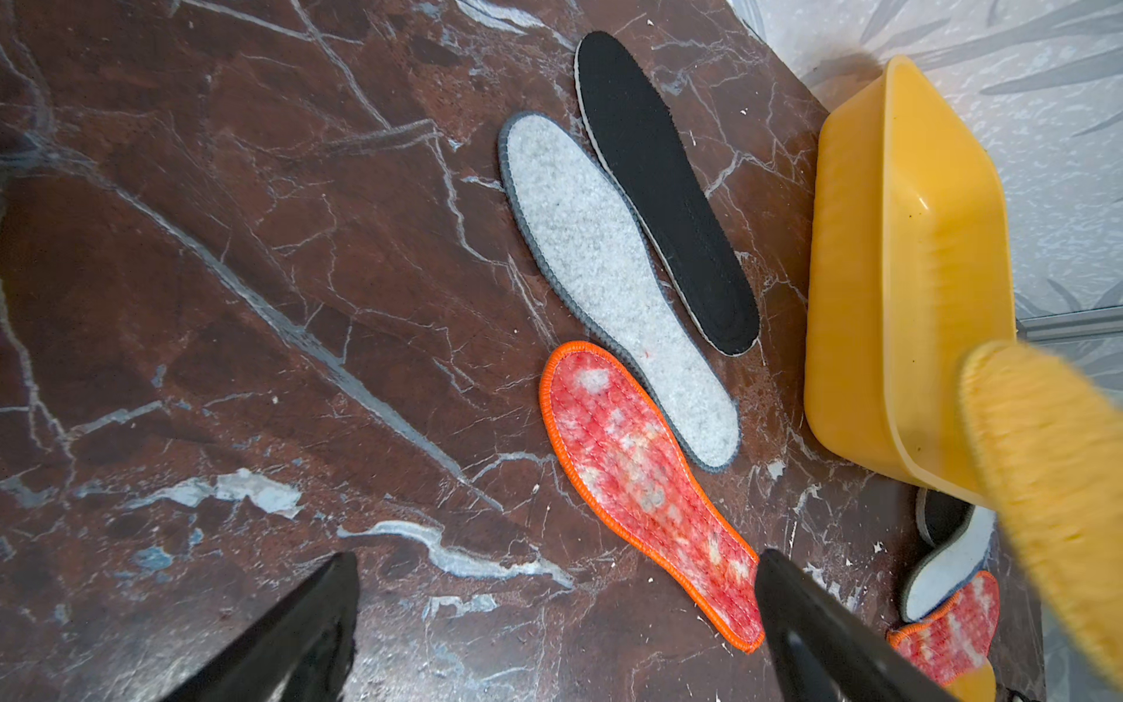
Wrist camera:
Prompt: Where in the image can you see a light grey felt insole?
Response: (615, 285)

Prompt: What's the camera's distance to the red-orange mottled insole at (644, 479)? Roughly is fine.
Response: The red-orange mottled insole at (644, 479) has a depth from the camera of 25 cm.

